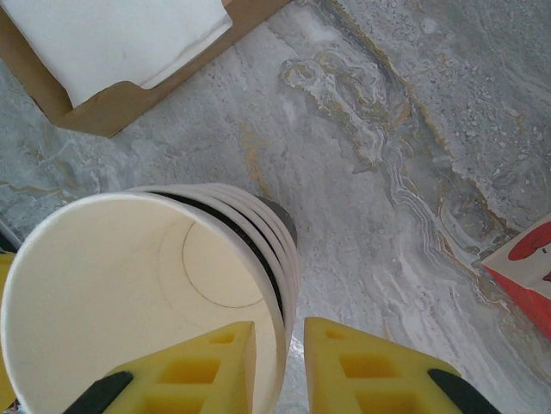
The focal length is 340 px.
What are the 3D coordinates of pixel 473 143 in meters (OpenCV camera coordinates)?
(0.142, -0.046, 0.240)

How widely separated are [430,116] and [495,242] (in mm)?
104

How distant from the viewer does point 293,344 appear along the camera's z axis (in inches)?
10.80

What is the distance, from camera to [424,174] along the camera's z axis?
0.812 feet

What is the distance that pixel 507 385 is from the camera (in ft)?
0.819

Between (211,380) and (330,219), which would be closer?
(211,380)

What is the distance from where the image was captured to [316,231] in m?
0.264

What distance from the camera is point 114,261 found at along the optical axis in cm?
13.8

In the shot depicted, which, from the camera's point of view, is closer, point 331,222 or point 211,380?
point 211,380

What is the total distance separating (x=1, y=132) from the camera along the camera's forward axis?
0.992 ft

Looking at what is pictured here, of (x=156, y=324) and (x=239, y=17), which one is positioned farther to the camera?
(x=239, y=17)

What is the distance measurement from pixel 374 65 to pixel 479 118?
8.5 cm

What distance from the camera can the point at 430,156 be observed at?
0.806ft

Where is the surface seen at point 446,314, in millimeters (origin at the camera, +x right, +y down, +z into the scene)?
(129, 81, 253)

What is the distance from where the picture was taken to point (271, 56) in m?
0.259

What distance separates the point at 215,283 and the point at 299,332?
0.380ft

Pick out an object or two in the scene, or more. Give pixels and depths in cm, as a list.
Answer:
- cardboard tray (120, 108): 25.1 cm

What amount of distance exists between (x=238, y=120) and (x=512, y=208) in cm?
21.4
